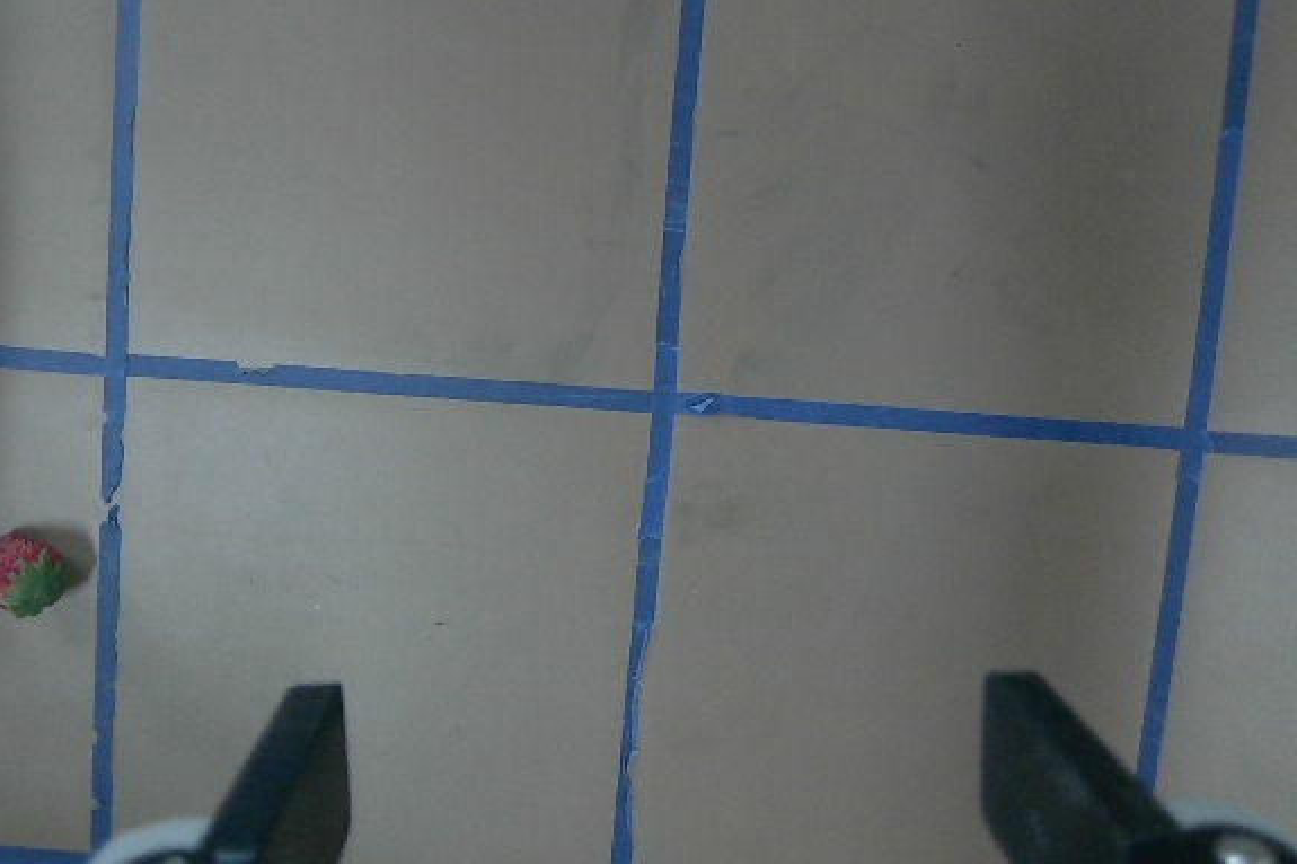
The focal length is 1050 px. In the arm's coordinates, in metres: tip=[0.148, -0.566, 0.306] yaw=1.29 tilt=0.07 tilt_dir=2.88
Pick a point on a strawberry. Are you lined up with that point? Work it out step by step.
Strawberry: at (25, 571)
Going straight down, the gripper lands at: (615, 432)
Error right in the image ~ -0.256 m
Error up in the image ~ -0.052 m
Image right, in the arm's axes = (cos(yaw), sin(yaw)) = (cos(1.29), sin(1.29)) = (0.277, 0.961)
Image up, in the arm's axes = (-sin(yaw), cos(yaw)) = (-0.961, 0.277)
Move = error right * image right + error up * image up = -0.256 * (0.277, 0.961) + (-0.052) * (-0.961, 0.277) = (-0.021, -0.260) m
New position = tip + move = (0.148, -0.566) + (-0.021, -0.260) = (0.127, -0.826) m
Length of the move = sqrt((-0.021)**2 + (-0.260)**2) = 0.261 m
Lined up (within 0.02 m)? 0.261 >= 0.02, so no
